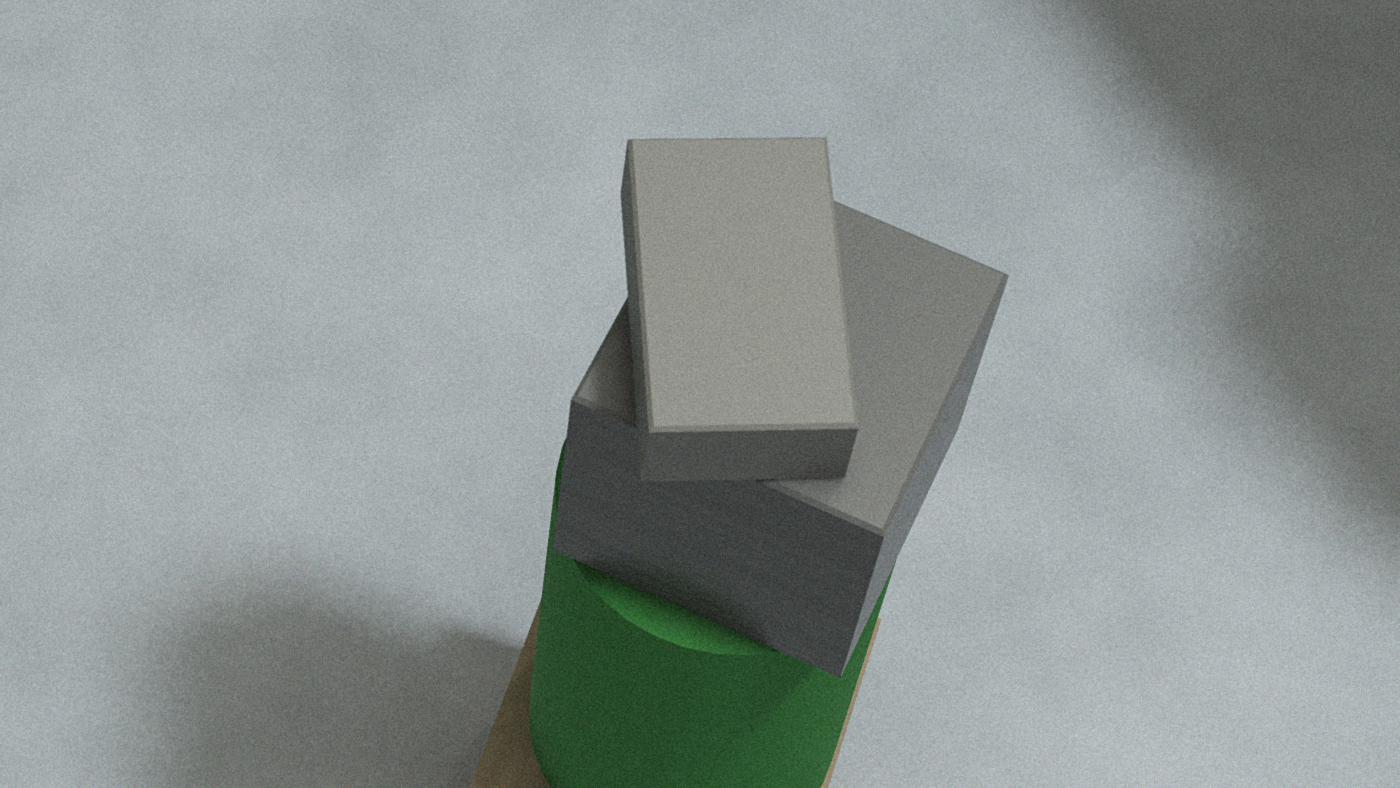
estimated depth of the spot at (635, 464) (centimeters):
40
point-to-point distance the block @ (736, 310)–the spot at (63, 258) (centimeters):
23
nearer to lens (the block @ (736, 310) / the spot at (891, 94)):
block @ (736, 310)
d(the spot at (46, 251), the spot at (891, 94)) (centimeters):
16
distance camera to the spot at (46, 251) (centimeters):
58
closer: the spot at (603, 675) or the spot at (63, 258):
spot at (603, 675)
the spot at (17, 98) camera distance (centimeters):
60
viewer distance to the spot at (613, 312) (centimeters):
59
